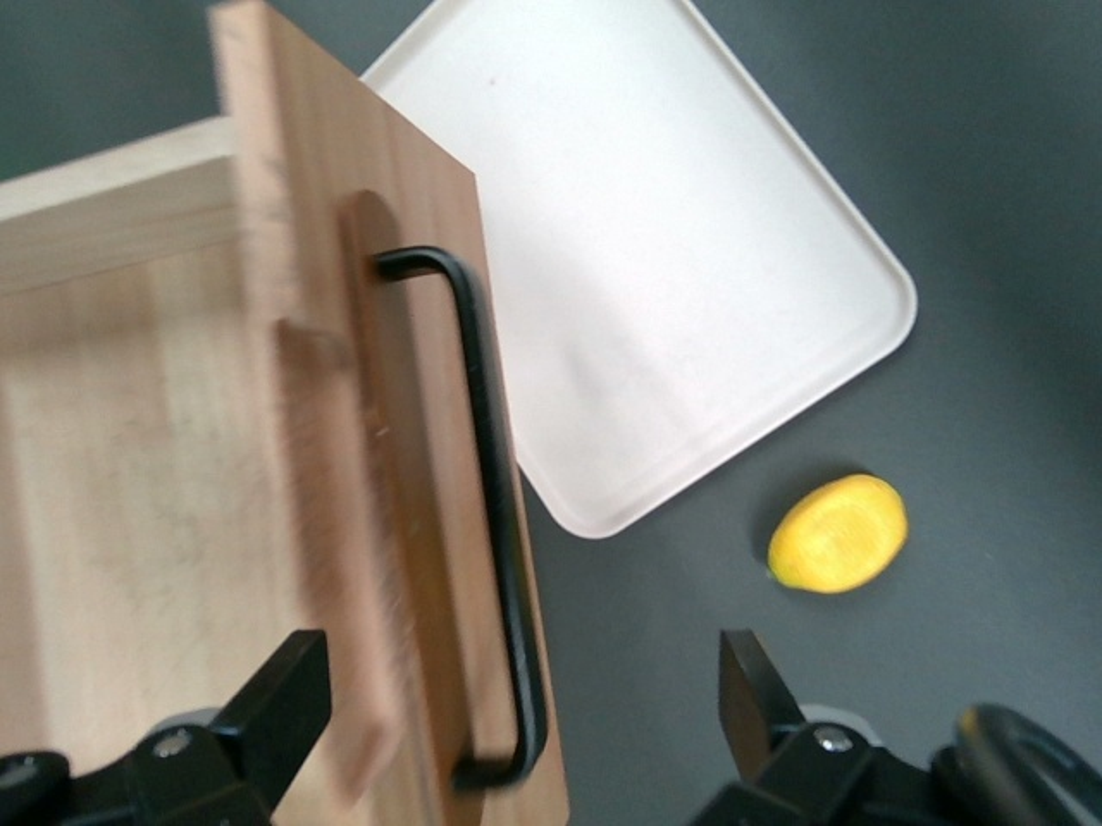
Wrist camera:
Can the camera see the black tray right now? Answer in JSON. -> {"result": false}
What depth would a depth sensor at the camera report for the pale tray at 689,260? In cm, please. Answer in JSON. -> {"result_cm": 43.6}
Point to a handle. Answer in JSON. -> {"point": [493, 518]}
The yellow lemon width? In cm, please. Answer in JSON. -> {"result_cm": 5.7}
